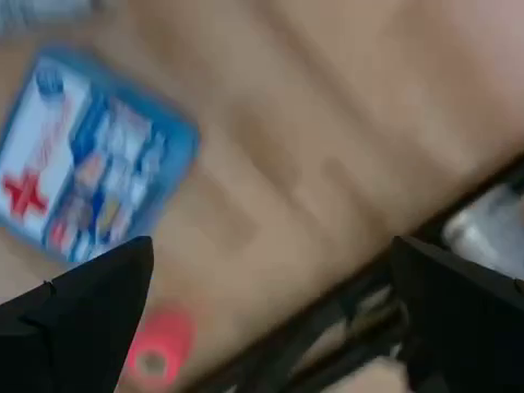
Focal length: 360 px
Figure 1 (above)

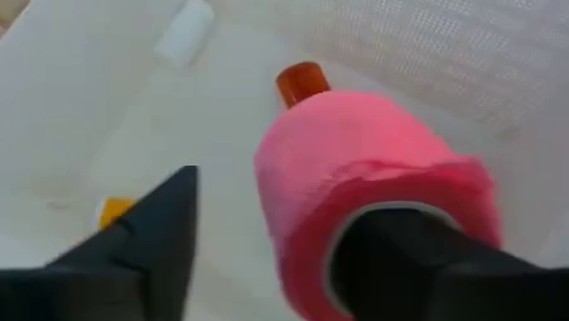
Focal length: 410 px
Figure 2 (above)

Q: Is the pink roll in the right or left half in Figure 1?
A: Left
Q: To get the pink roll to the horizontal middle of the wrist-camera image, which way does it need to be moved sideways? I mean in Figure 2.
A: Left
